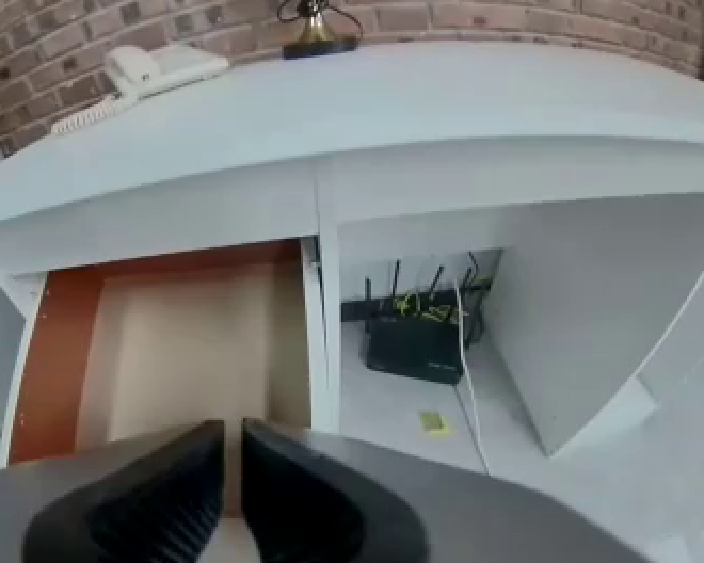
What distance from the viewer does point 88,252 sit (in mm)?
187

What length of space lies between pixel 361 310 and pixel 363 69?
74.5 centimetres

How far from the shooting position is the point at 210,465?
86 millimetres

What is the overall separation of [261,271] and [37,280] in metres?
0.26

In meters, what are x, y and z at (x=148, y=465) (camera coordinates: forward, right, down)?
(0.063, -0.047, 0.048)

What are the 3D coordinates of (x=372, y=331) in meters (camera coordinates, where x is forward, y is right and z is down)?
(0.940, 0.059, 0.141)

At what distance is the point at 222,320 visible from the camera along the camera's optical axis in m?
0.34

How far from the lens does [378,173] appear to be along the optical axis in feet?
0.66

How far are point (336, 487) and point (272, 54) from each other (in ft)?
2.33

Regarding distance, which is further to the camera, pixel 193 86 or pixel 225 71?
pixel 225 71

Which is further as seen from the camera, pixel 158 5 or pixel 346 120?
pixel 158 5

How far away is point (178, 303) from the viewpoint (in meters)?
0.34

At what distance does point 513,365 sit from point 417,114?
87.5 cm

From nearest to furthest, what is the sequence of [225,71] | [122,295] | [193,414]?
[193,414] → [122,295] → [225,71]

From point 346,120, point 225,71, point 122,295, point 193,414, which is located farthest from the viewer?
point 225,71

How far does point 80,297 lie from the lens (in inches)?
11.20

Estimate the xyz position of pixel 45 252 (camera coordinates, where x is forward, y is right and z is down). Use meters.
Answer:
(0.177, -0.237, -0.022)

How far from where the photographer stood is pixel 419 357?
0.87 meters

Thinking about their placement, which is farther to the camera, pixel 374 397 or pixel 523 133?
pixel 374 397

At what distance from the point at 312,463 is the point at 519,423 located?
872mm

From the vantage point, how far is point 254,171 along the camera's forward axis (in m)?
0.18

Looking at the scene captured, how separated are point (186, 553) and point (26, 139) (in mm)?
943

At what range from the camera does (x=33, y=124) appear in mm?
462
